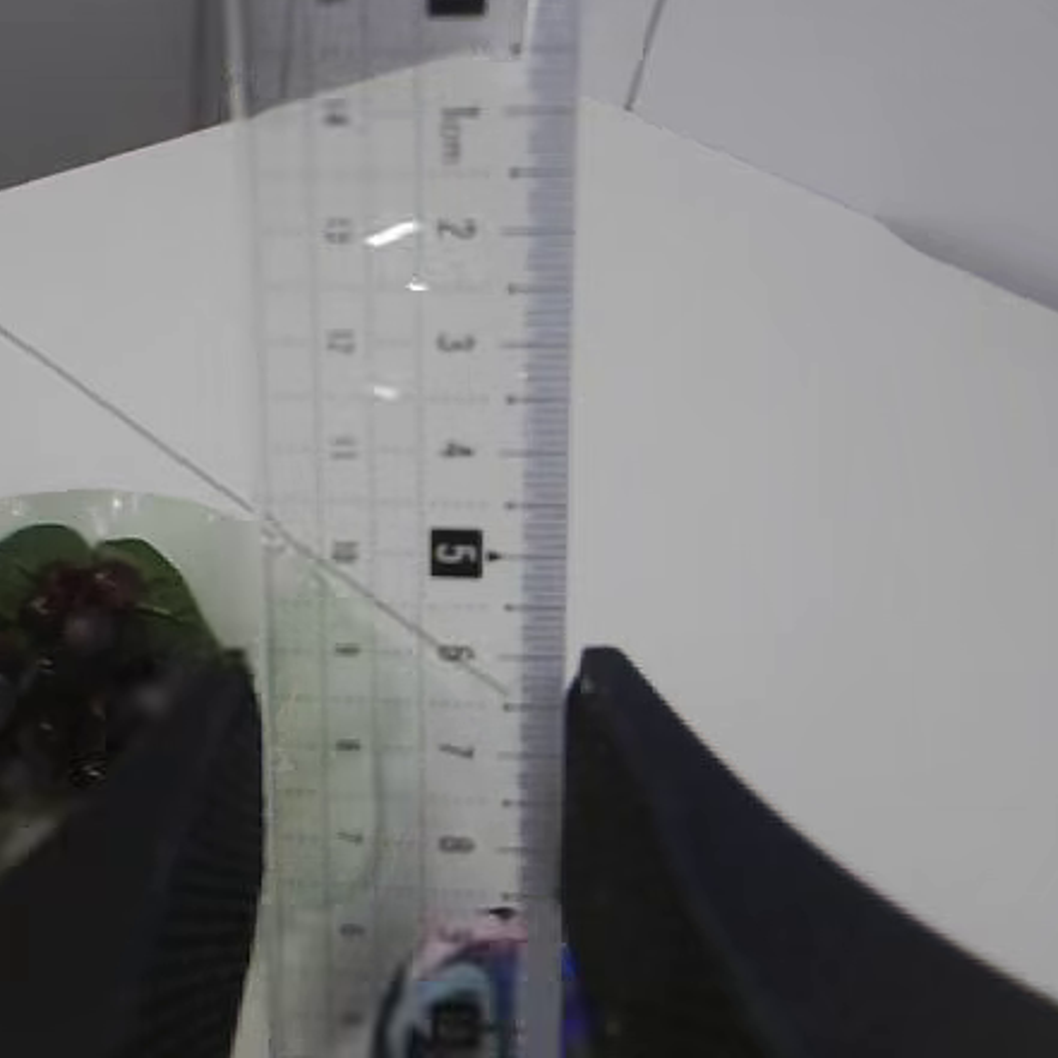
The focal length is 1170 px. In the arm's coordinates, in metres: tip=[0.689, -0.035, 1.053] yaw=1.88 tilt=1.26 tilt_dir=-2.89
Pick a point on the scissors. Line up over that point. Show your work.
Scissors: at (449, 989)
Spot straight below the gripper: (406, 684)
Error right in the picture ≈ 0.007 m
Error up in the picture ≈ -0.021 m
Picture right, in the arm's axes = (cos(yaw), sin(yaw)) = (cos(1.88), sin(1.88)) = (-0.304, 0.953)
Picture up, in the arm's axes = (-sin(yaw), cos(yaw)) = (-0.953, -0.304)
Move = error right × picture right + error up × picture up = 0.007 × (-0.304, 0.953) + (-0.021) × (-0.953, -0.304) = (0.018, 0.013) m
Target = tip + move = (0.689, -0.035) + (0.018, 0.013) = (0.707, -0.022) m
Length of the move = √(0.018² + 0.013²) = 0.022 m
Lined up before the move (within 0.02 m)? 0.022 ≥ 0.02, so no
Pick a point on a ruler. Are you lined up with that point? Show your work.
Ruler: at (409, 459)
Spot straight below the gripper: (406, 684)
Error right in the picture ≈ -0.004 m
Error up in the picture ≈ 0.008 m
Picture right, in the arm's axes = (cos(yaw), sin(yaw)) = (cos(1.88), sin(1.88)) = (-0.304, 0.953)
Picture up, in the arm's axes = (-sin(yaw), cos(yaw)) = (-0.953, -0.304)
Move = error right × picture right + error up × picture up = -0.004 × (-0.304, 0.953) + 0.008 × (-0.953, -0.304) = (-0.006, -0.006) m
Target = tip + move = (0.689, -0.035) + (-0.006, -0.006) = (0.683, -0.041) m
Length of the move = √((-0.006)² + (-0.006)²) = 0.008 m
Lined up (within 0.02 m)? 0.008 < 0.02, so yes
